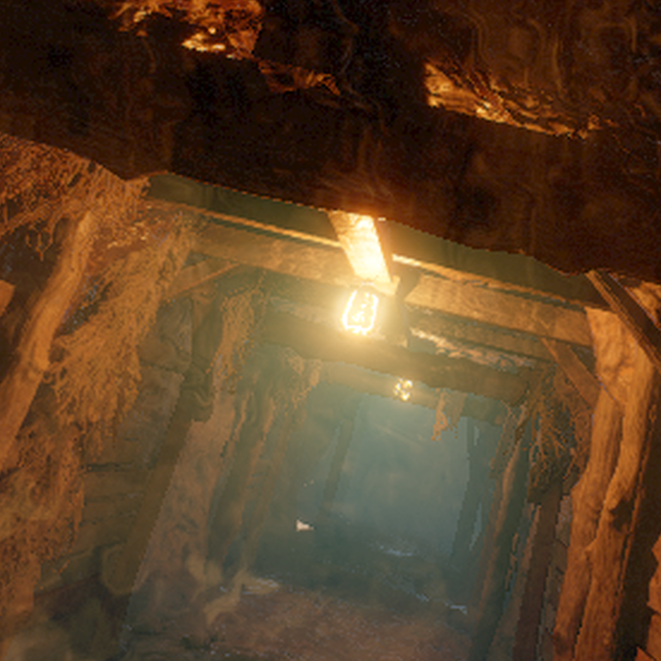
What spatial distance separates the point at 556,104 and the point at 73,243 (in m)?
3.81

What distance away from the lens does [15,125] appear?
2721 millimetres

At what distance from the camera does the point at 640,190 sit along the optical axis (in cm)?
226

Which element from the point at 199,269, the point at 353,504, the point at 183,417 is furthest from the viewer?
the point at 353,504

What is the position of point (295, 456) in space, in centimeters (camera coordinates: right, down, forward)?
(-61, 276, 1918)

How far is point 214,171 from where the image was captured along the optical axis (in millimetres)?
2596

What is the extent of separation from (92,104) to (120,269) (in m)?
4.23

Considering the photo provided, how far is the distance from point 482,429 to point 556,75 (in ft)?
67.3

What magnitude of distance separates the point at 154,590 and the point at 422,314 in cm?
598

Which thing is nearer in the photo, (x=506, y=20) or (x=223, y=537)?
(x=506, y=20)

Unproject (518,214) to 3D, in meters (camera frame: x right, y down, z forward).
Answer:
(0.59, -0.36, 2.32)

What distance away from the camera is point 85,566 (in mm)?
9488

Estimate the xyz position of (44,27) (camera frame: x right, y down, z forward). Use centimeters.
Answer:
(-117, -129, 334)

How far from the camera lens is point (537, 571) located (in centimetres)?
843

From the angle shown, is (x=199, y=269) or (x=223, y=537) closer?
(x=199, y=269)

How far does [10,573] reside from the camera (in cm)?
643

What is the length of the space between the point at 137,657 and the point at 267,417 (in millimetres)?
3700

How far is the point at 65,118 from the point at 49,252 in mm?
3177

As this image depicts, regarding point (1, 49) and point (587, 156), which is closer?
point (1, 49)

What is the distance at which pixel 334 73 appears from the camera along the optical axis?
2.42m

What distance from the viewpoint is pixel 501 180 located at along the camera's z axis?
7.59ft

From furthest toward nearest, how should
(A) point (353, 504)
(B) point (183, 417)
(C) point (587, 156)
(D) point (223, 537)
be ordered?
(A) point (353, 504) > (D) point (223, 537) > (B) point (183, 417) > (C) point (587, 156)

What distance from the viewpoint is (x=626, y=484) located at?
16.0 ft
